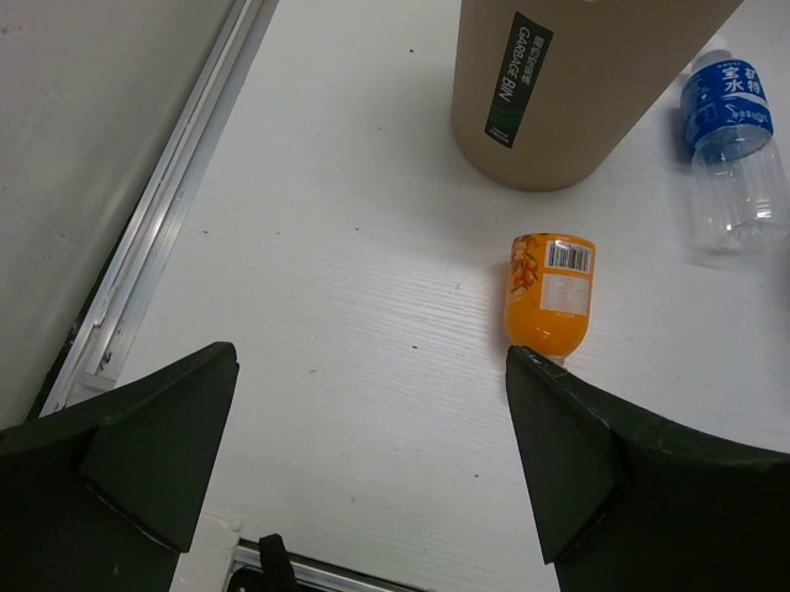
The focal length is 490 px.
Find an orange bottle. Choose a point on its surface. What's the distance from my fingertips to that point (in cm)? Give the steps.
Where the fingertips would meet: pixel (368, 355), depth ≈ 14.9 cm
Orange bottle: pixel (552, 265), depth ≈ 35.0 cm
Ahead = object depth - fingertip depth = 35.0 - 14.9 = 20.1 cm
Right of the fingertips ≈ 12.6 cm
Down from the fingertips ≈ -4.2 cm
Straight-line distance = sqrt(ahead^2 + right^2 + down^2) = sqrt(20.1^2 + 12.6^2 + (-4.2)^2) = 24.1 cm
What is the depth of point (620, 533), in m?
0.08
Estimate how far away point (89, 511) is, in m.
0.08
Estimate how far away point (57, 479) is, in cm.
7.1
